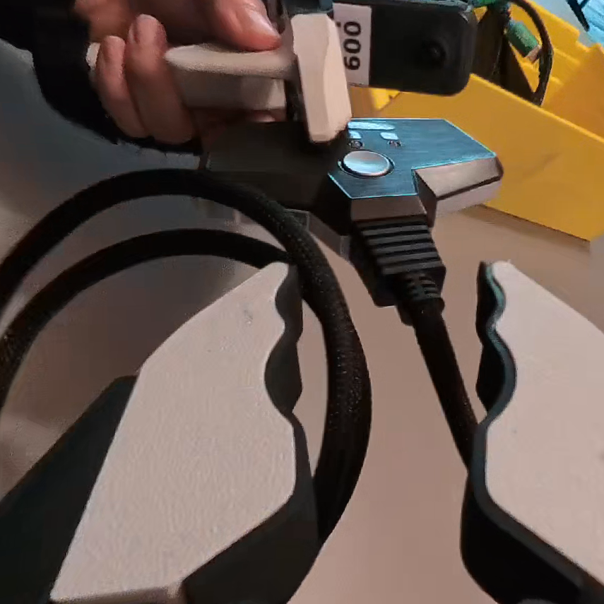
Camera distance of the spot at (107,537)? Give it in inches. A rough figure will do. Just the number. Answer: 3
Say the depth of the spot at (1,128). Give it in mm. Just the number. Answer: 306
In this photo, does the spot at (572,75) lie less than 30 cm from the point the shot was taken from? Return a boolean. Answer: False
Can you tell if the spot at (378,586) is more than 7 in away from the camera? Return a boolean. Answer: True
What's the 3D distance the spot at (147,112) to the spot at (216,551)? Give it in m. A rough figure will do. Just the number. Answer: 0.21
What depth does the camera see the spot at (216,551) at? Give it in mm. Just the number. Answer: 68
